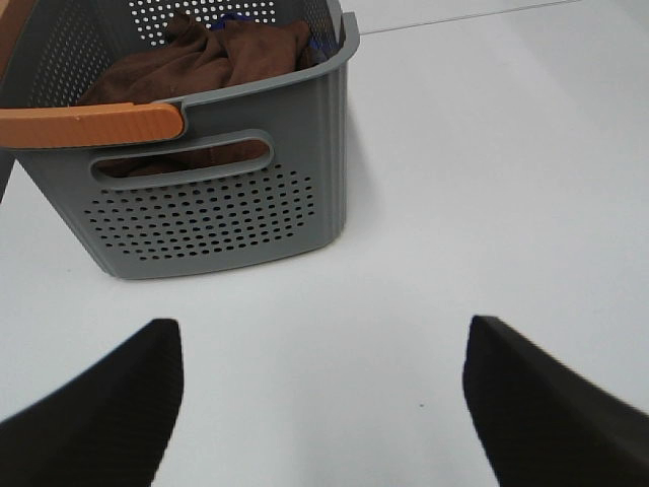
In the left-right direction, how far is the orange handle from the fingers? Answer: 14 cm to the left.
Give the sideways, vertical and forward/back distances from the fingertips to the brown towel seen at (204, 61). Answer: 11 cm to the left, then 4 cm up, then 42 cm forward.
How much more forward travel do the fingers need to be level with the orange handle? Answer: 20 cm.
